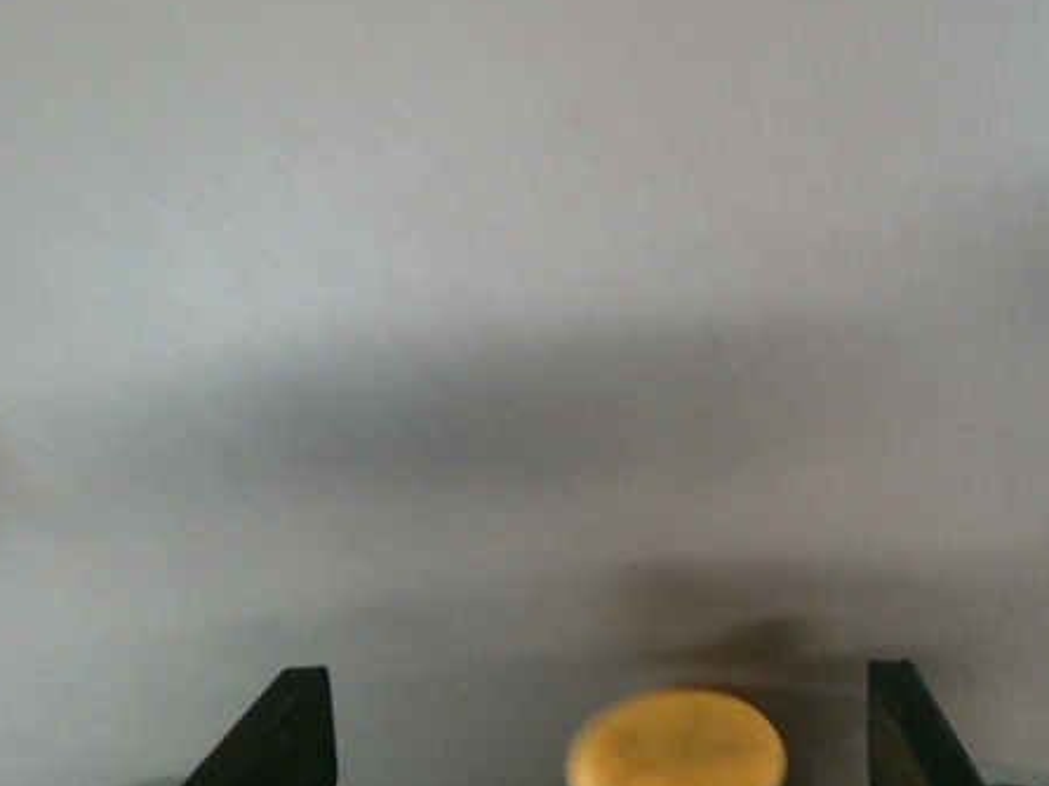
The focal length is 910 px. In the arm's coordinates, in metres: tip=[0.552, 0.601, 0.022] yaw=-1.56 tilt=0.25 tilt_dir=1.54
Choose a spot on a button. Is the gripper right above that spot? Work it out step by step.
Button: at (676, 768)
Going straight down, the gripper lands at: (637, 626)
Gap right in the image ≈ 0.013 m
Gap up in the image ≈ -0.019 m
Image right, in the arm's axes = (cos(yaw), sin(yaw)) = (cos(-1.56), sin(-1.56)) = (0.011, -1.000)
Image up, in the arm's axes = (-sin(yaw), cos(yaw)) = (1.000, 0.011)
Move = gap right · image right + gap up · image up = 0.013 · (0.011, -1.000) + (-0.019) · (1.000, 0.011) = (-0.019, -0.013) m
Goal = tip + move = (0.552, 0.601) + (-0.019, -0.013) = (0.533, 0.588) m
Distance to move = √((-0.019)² + (-0.013)²) = 0.023 m
Lined up (within 0.02 m)? 0.023 ≥ 0.02, so no
